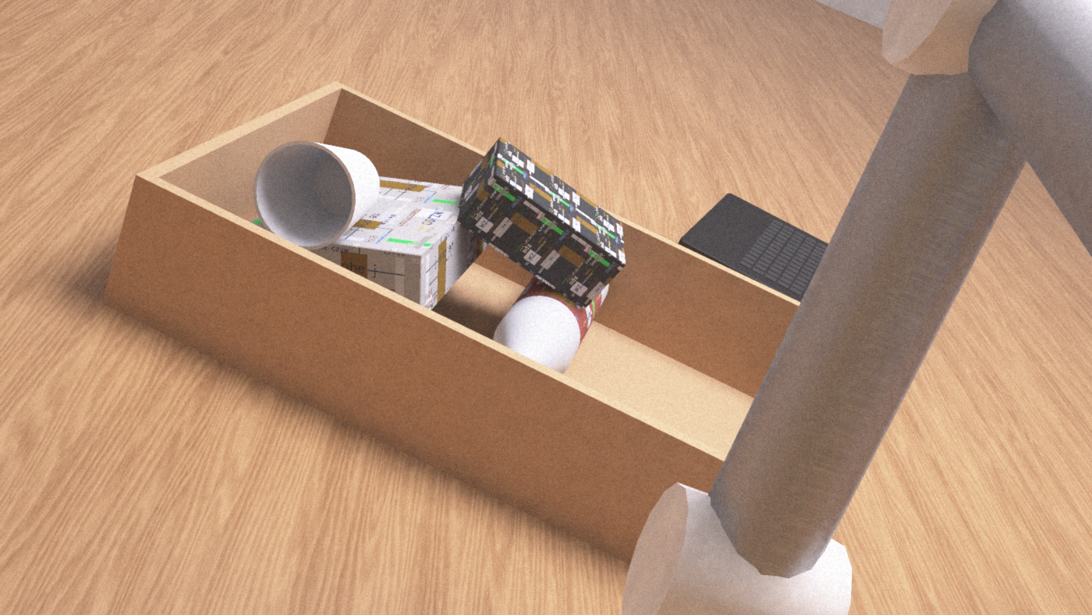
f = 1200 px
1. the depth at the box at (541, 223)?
110.2cm
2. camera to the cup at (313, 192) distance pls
108.3cm
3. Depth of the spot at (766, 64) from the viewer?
300.4cm
